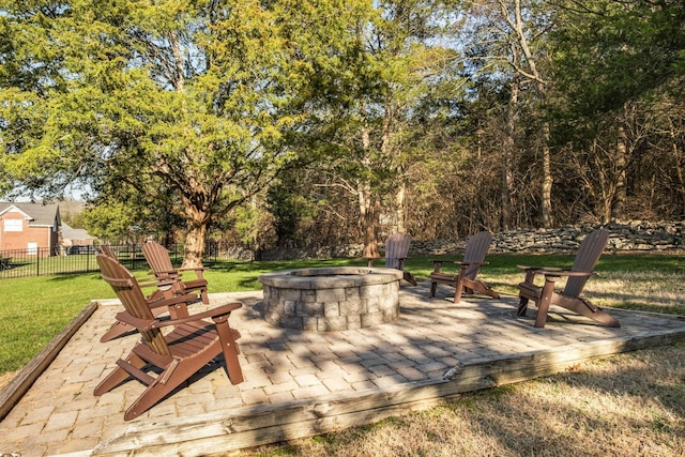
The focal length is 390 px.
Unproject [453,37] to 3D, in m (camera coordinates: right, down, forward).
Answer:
(5.27, -9.06, 18.77)

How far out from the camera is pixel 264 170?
43.9 feet

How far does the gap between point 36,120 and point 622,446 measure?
13.6 m

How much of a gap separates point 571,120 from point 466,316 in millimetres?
7101

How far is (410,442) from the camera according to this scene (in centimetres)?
226

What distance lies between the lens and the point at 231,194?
1966cm

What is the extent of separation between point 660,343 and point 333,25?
1323 centimetres

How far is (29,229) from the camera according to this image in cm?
3978

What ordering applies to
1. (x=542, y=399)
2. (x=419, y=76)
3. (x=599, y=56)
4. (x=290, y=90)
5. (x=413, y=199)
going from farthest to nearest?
(x=413, y=199) → (x=419, y=76) → (x=290, y=90) → (x=599, y=56) → (x=542, y=399)

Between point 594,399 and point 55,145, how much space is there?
1231 centimetres

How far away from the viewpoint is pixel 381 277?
4.65 meters

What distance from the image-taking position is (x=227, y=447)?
7.38 feet

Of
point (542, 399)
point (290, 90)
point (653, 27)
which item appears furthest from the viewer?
point (290, 90)

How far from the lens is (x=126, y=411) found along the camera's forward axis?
2498 mm

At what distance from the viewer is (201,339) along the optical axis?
3031mm

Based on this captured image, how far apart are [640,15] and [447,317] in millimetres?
7666

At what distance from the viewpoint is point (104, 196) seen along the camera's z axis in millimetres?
15445

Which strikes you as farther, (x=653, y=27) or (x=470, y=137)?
(x=470, y=137)

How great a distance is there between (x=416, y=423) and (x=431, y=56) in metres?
17.8

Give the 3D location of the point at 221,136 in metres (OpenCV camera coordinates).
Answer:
(-3.26, -2.47, 10.59)

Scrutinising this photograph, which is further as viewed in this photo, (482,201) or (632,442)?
(482,201)

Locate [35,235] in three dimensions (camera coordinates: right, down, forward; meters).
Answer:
(-31.10, 0.76, 40.03)

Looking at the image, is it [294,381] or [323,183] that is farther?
[323,183]
